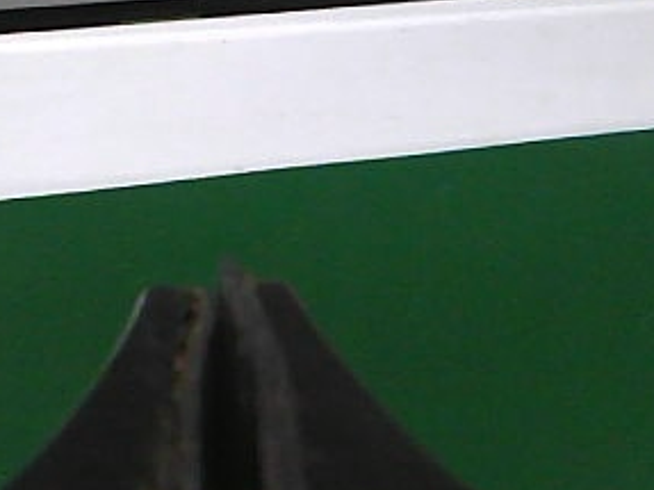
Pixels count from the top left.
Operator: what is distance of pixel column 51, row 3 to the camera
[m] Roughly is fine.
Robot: 0.57 meters
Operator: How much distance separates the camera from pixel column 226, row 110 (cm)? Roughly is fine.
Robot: 54 centimeters
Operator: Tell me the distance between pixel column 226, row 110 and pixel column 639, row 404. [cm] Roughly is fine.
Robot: 25 centimeters
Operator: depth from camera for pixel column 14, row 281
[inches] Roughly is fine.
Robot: 15 inches
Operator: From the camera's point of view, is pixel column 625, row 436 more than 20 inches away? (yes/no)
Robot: no
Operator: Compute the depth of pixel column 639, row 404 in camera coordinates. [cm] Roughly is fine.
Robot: 37 centimeters
